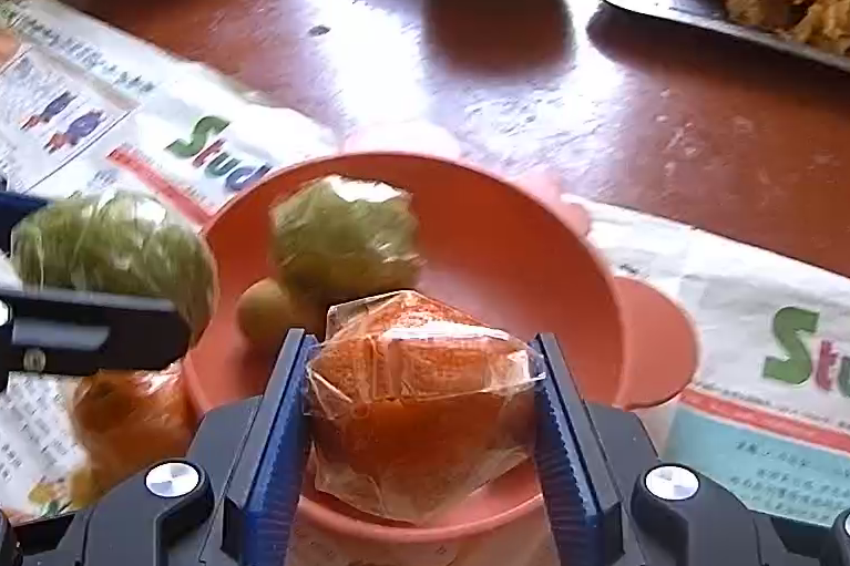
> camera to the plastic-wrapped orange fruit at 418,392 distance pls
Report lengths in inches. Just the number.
3.9
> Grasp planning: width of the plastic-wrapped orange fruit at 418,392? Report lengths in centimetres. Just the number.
3.5
